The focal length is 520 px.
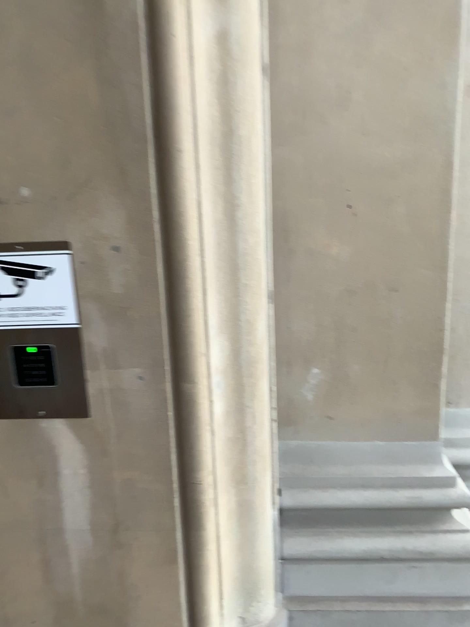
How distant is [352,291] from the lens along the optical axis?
131 centimetres

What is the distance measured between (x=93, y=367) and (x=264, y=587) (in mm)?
745

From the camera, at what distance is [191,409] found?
1026 millimetres

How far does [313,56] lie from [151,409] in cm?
86

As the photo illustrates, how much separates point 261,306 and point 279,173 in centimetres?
34

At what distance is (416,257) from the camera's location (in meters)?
1.28

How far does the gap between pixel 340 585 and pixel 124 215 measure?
1109 mm

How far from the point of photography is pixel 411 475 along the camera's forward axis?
1.39m

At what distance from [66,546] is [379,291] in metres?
0.93

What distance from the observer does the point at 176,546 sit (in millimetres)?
1096

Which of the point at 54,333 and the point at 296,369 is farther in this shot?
the point at 296,369

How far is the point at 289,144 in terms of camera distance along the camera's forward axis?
48.9 inches

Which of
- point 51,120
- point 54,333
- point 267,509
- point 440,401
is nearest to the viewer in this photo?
point 51,120

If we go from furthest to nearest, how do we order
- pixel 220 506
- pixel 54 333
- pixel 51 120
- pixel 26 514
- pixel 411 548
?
pixel 411 548, pixel 220 506, pixel 26 514, pixel 54 333, pixel 51 120

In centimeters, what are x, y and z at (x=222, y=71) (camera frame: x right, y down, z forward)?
(-2, -46, 101)

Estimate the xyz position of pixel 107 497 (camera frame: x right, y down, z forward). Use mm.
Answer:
(-261, 394, 1079)

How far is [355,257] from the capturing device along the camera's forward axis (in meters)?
1.29

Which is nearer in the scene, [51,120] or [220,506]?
[51,120]

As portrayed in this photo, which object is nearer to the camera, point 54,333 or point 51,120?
point 51,120

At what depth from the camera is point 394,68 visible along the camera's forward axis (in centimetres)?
119

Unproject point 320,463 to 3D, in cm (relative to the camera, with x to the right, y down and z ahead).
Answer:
(24, 42, 142)

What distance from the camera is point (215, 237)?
1.07 meters

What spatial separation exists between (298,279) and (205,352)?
0.38 m
